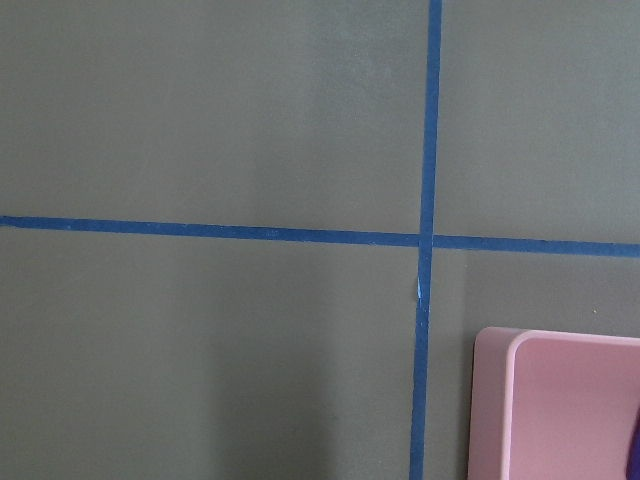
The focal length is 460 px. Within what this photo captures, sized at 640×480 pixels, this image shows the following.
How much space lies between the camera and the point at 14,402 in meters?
0.372

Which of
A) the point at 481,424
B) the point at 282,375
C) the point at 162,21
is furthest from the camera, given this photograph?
the point at 162,21

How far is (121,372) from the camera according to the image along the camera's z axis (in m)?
0.368

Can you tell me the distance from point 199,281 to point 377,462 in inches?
7.70

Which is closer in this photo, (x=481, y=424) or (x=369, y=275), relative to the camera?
(x=481, y=424)

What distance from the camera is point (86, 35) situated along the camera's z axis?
0.388 m

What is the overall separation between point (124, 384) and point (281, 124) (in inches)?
9.54

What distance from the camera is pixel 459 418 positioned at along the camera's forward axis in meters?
0.349

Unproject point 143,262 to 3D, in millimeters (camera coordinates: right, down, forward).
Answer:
(-143, 19, 373)

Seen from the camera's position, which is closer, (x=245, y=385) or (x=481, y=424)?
(x=481, y=424)

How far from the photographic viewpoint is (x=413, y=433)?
35.1 cm

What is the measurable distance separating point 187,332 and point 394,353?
0.536ft

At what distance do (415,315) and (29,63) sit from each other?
0.383 meters

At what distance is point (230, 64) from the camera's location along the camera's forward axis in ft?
1.241

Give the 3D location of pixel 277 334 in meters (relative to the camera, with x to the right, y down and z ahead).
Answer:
(-0.034, 0.075, 0.362)

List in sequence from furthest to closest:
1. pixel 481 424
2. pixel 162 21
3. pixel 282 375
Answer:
pixel 162 21, pixel 282 375, pixel 481 424

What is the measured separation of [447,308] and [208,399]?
199 mm

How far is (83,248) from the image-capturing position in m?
0.377

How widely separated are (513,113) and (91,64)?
0.347m

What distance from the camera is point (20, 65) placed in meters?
0.390

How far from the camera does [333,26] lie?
375 millimetres

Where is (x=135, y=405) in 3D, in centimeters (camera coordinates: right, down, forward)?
(-14.7, 13.2, 36.5)

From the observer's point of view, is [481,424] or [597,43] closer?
[481,424]
